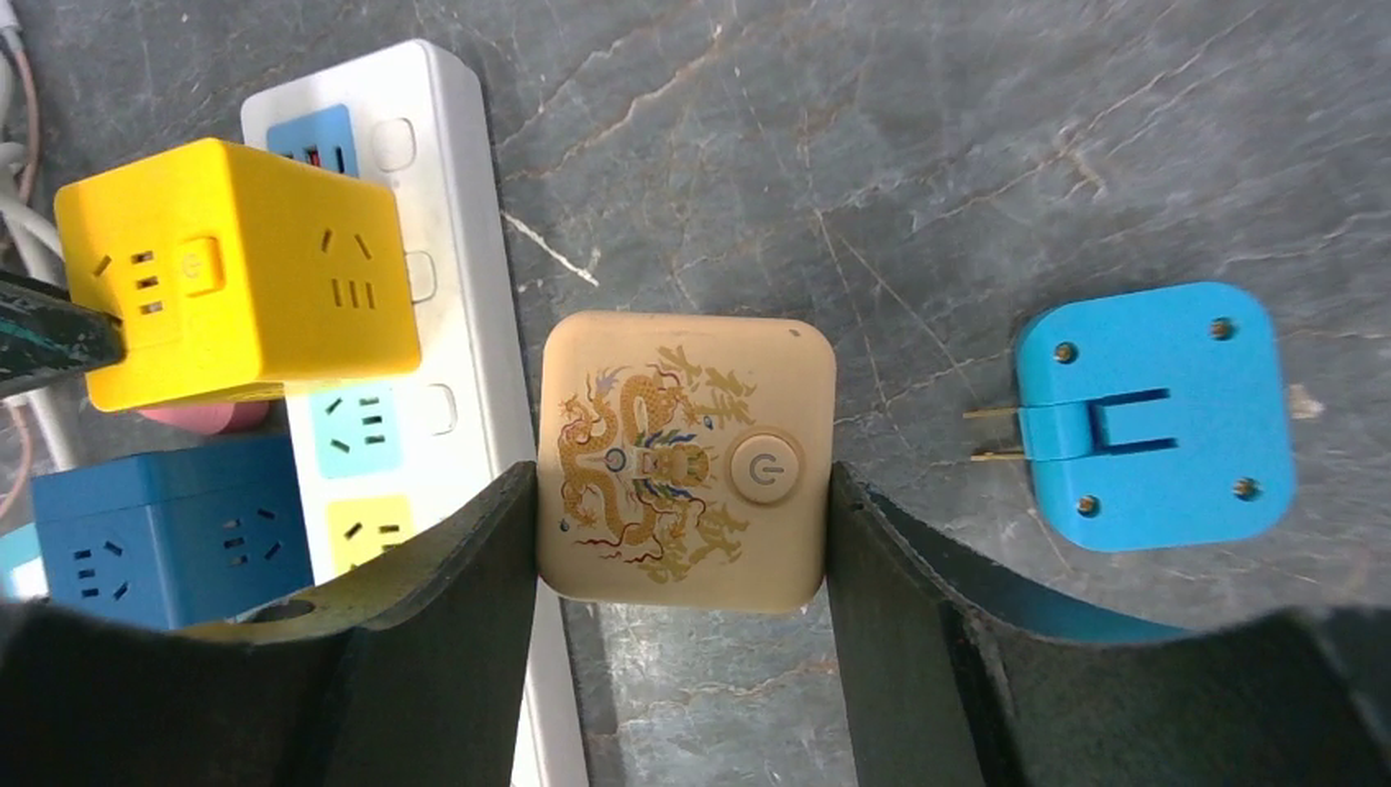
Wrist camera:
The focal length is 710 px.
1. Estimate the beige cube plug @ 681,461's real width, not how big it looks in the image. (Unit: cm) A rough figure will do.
Around 5 centimetres, I'd say.
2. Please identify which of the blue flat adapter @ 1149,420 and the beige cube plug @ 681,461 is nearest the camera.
The beige cube plug is in front.
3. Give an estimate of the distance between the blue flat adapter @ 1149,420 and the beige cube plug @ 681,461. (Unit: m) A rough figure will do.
Around 0.12 metres.
